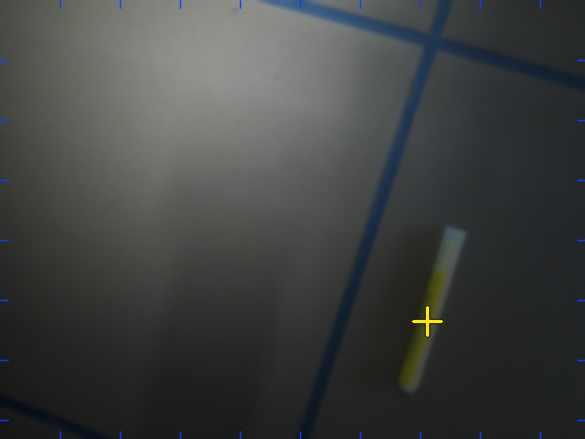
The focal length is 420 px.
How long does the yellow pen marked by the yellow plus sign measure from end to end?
Taking its longest dimension, the yellow pen marked by the yellow plus sign measures about 13.3cm.

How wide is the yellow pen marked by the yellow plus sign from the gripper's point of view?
To fit around the yellow pen marked by the yellow plus sign, the fingers should spread 1.7cm.

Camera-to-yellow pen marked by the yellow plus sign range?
The yellow pen marked by the yellow plus sign lies at roughly 32.8cm from the camera.

